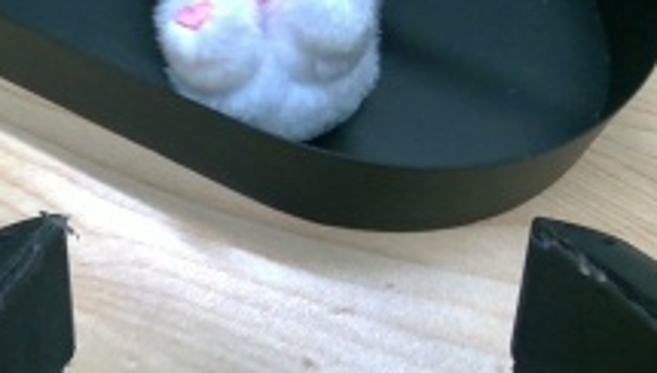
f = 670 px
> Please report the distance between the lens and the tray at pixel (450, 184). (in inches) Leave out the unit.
6.2
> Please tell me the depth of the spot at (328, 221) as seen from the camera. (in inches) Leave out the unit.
6.8
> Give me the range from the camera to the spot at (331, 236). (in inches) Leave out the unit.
6.8
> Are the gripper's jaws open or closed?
open
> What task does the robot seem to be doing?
It seems to be picking up a fluffy white toy from a black tray or placing it there.
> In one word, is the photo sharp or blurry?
Blurry
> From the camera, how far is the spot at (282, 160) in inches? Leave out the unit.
6.1
